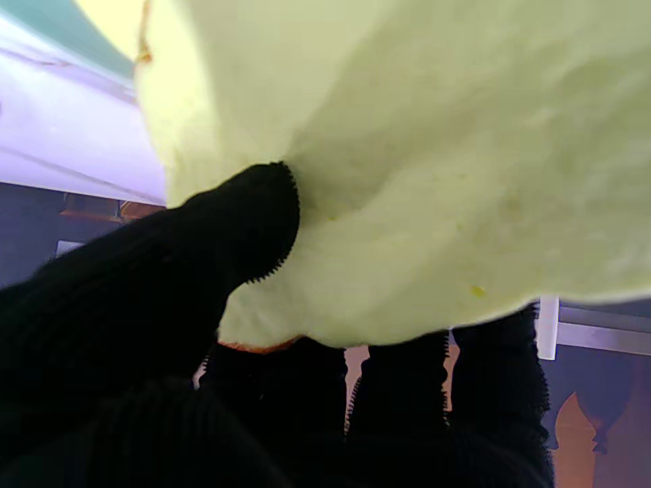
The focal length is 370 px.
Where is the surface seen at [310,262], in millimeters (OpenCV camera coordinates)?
(-5, 6, 114)

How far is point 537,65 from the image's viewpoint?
7.8 cm

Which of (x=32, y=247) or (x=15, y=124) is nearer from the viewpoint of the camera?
(x=15, y=124)

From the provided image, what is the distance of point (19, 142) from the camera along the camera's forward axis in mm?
266

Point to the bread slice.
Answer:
(466, 156)

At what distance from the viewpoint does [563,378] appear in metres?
0.463

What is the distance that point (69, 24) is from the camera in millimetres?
126

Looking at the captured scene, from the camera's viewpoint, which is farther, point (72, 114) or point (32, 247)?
point (32, 247)

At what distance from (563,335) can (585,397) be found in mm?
84

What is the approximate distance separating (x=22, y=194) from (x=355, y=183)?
18.24 inches

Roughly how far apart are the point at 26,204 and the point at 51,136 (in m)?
0.224

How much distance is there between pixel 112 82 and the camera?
16.4 centimetres

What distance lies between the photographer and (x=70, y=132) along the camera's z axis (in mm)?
233

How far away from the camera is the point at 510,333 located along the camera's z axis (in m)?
0.119

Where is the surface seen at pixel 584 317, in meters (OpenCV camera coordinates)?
(0.319, 0.091, 0.466)

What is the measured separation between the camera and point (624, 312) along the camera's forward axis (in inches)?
18.53

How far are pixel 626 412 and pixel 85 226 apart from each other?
696mm

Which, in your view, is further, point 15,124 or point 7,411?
point 15,124
